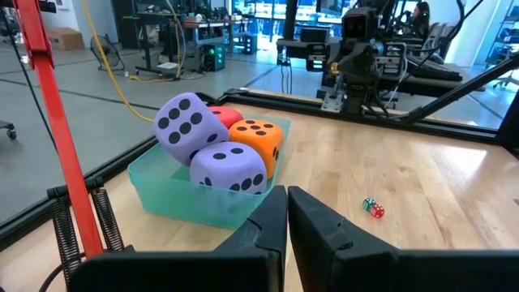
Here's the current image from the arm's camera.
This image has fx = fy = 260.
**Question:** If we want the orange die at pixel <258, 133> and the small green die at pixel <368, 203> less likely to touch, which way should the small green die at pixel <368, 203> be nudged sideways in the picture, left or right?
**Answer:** right

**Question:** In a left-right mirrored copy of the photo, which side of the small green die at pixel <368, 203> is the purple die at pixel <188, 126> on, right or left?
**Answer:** right

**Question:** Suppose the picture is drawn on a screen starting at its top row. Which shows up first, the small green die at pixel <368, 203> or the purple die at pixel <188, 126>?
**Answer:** the purple die

